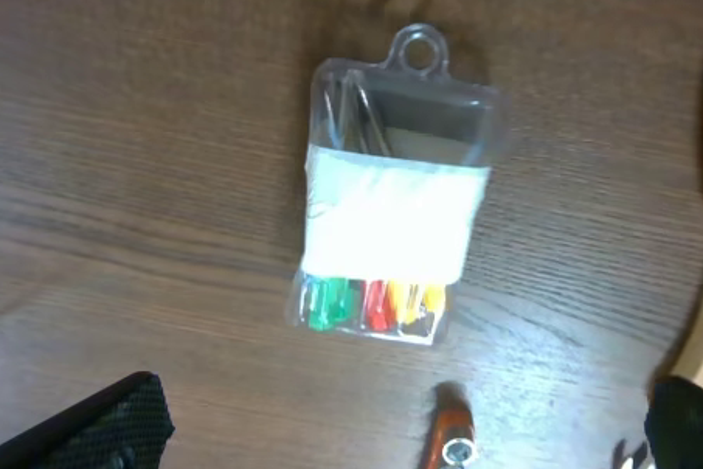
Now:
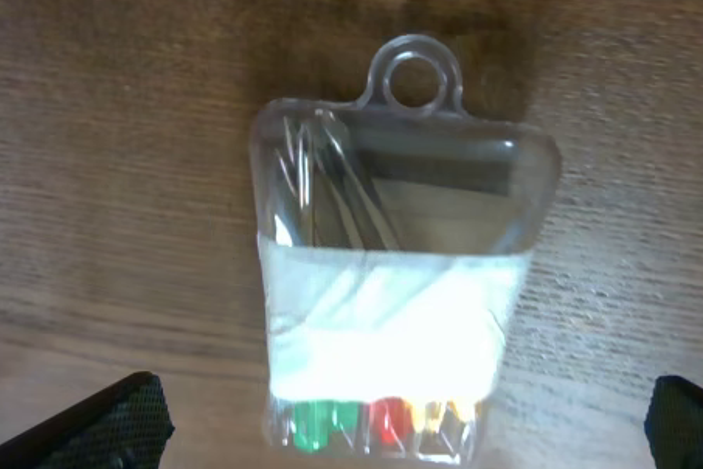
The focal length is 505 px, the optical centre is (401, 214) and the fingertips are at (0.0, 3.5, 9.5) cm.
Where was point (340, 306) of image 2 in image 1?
[362, 197]
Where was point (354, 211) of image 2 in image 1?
[369, 142]
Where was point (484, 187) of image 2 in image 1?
[457, 134]
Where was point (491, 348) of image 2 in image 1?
[460, 238]
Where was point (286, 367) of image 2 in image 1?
[317, 244]
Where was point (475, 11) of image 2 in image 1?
[457, 18]
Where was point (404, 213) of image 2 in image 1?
[403, 147]
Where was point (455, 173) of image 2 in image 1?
[437, 126]
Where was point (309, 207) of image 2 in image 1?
[345, 129]
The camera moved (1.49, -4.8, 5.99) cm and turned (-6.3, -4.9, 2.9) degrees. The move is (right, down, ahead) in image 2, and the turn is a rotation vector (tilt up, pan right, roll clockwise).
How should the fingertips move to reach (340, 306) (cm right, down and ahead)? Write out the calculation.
Match in image 1: (362, 197)
Lens distortion: small
With the camera's turn undone = (362, 197) rotated by (6.3, 4.9, -2.9) degrees = (403, 142)
Disparity in y = 142 − 306 = -164 px
Pixels from centre = 142 − 214 = -72 px
Depth = (focal length × move down − pixels from centre × move ahead) / disparity = (505 × (-4.8) − (-72) × 5.99) / (-164) = (-2424 − (-431.28)) / (-164) = -1992.72 / (-164) = 12.2 cm
Right of the camera = (x − centre x) × depth / focal length = (340 − 401) × 12.2 / 505 = -1.5 cm
Down from the camera = (y − centre y) × depth / focal length = (306 − 214) × 12.2 / 505 = 2.2 cm
From the fingertips = (right, down, depth) − fingertips = (-1.5, 2.2, 12.2) − (0.0, 3.5, 9.5) = (-1.5, -1.3, 2.7) cm
Is that point where the fingertips would close? no
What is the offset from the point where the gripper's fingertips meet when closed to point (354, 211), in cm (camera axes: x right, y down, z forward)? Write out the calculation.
Match in image 1: (369, 142)
Lens distortion: small
With the camera's turn undone = (369, 142) rotated by (6.3, 4.9, -2.9) degrees = (407, 85)
Disparity in y = 85 − 211 = -126 px
Pixels from centre = 85 − 214 = -129 px
Depth = (focal length × move down − pixels from centre × move ahead) / disparity = (505 × (-4.8) − (-129) × 5.99) / (-126) = (-2424 − (-772.71)) / (-126) = -1651.29 / (-126) = 13.1 cm
Right of the camera = (x − centre x) × depth / focal length = (354 − 401) × 13.1 / 505 = -1.2 cm
Down from the camera = (y − centre y) × depth / focal length = (211 − 214) × 13.1 / 505 = -0.1 cm
From the fingertips = (right, down, depth) − fingertips = (-1.2, -0.1, 13.1) − (0.0, 3.5, 9.5) = (-1.2, -3.6, 3.6) cm
Is that point where the fingertips would close? no
